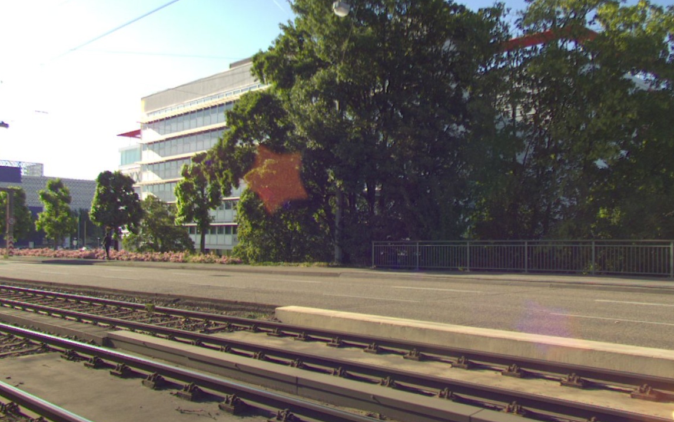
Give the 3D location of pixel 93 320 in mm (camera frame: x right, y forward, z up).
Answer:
(-4464, 10702, -1960)

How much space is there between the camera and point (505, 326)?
380 inches

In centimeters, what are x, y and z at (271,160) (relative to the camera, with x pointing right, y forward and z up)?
(-328, 2947, 248)

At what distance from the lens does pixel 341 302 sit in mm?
13905

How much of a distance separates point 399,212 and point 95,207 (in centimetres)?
2844

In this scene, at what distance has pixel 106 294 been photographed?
607 inches

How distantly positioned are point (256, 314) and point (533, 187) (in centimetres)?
1817

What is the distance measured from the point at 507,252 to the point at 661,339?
748 inches

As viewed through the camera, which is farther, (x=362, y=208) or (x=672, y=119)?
(x=362, y=208)

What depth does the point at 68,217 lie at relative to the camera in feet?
176

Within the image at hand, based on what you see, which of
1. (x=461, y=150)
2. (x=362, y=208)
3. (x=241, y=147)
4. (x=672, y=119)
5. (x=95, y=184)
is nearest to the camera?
(x=672, y=119)

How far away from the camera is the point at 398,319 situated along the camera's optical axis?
10.5m

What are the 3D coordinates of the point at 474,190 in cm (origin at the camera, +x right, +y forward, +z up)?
(619, 2646, 89)

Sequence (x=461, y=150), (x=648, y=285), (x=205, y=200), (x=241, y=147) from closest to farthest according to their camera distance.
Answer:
(x=648, y=285), (x=461, y=150), (x=241, y=147), (x=205, y=200)

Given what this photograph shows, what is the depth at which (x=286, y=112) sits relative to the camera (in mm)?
30765

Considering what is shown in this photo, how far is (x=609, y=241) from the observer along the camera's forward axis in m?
23.5

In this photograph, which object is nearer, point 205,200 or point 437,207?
point 437,207

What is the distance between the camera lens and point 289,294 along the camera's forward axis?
15.8 metres

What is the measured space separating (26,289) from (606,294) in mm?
17306

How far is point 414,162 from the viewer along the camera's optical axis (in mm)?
26289

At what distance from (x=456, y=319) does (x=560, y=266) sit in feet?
52.2

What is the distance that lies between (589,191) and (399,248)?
27.0 feet

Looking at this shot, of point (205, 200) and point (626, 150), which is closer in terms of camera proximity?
point (626, 150)
